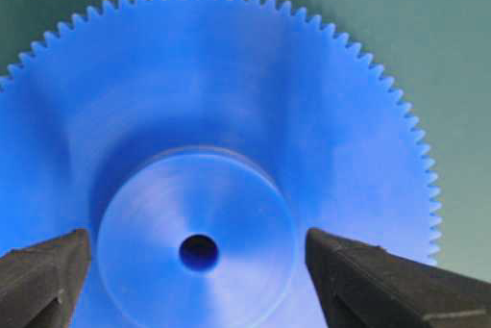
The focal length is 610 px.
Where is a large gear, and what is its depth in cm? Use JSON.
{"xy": [195, 179], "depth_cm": 18.4}
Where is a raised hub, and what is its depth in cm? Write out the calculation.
Position in the image: (195, 245)
Opposite edges: (97, 247), (293, 247)
Apparent size = 293 - 97 = 196 px
Real size ~ 6.1 cm
Depth = focal length * real size / apparent size = 610 * 6.1 / 196 = 19.0 cm
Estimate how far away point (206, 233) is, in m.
0.188
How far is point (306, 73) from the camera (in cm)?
18.6
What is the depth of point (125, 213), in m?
0.185
